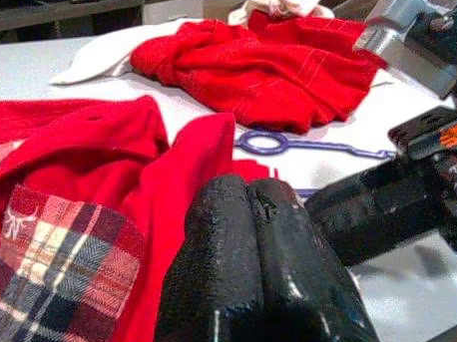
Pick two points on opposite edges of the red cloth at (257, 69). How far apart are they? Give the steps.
Real size ≈ 29.7 cm
Edges: (131, 56), (370, 81)
Size in pixels = √((370 - 131)² + (81 - 56)²) = 240 px
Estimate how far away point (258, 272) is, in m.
0.063
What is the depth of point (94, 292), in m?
0.147
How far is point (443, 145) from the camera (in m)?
0.168
